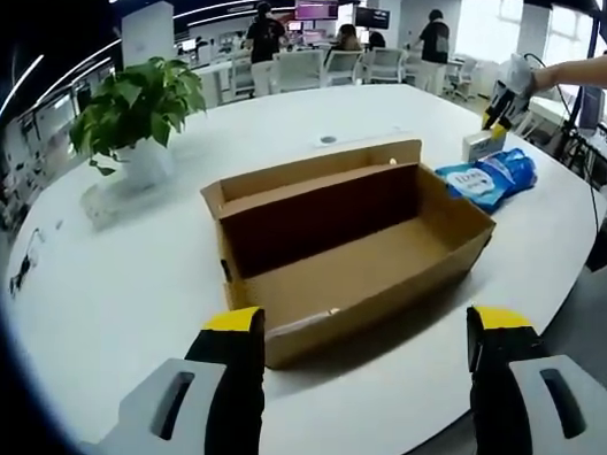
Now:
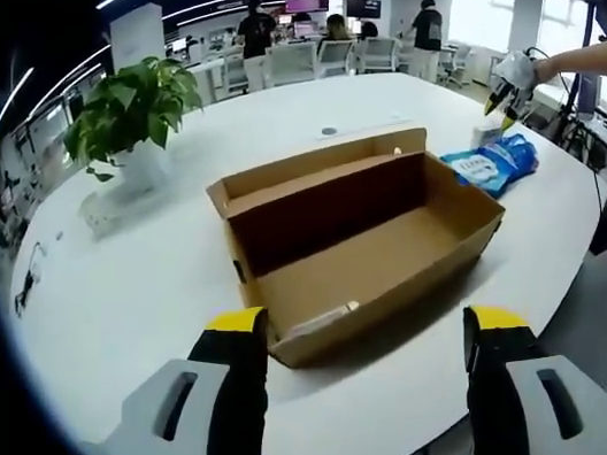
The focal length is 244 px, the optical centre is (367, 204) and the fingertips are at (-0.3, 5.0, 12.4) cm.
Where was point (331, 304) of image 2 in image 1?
[316, 308]
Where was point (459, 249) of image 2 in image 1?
[447, 260]
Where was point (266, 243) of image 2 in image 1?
[257, 245]
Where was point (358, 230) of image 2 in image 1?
[348, 237]
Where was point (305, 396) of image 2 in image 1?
[286, 397]
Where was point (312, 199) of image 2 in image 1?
[305, 204]
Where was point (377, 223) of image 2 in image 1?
[368, 232]
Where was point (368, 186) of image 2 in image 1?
[360, 195]
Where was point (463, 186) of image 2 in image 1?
[455, 199]
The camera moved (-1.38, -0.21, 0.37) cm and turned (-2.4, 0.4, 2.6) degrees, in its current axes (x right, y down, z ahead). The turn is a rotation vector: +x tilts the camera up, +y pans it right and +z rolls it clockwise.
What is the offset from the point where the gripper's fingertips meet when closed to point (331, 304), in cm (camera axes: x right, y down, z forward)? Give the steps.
Same point in image 1: (316, 308)
Lens distortion: too large to triangulate
Estimated depth ≈ 25.8 cm
Right of the camera ≈ -4.2 cm
Down from the camera ≈ 11.4 cm
From the fingertips = (right, down, depth) - fingertips = (-4.2, 11.4, 25.8) - (-0.3, 5.0, 12.4) = (-3.9, 6.4, 13.4) cm
Between the fingers? no
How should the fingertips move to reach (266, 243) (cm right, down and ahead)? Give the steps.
Same point in image 1: (257, 245)
Lens distortion: small
With the camera's turn undone = (257, 245) rotated by (2.4, -0.4, -2.6) degrees = (257, 240)
Shift in x = 257 - 266 = -9 px, too small to triangulate
Estimated depth ≈ 27.5 cm
Right of the camera ≈ -12.3 cm
Down from the camera ≈ 4.7 cm
From the fingertips = (right, down, depth) - fingertips = (-12.3, 4.7, 27.5) - (-0.3, 5.0, 12.4) = (-12.0, -0.3, 15.1) cm
Between the fingers? no
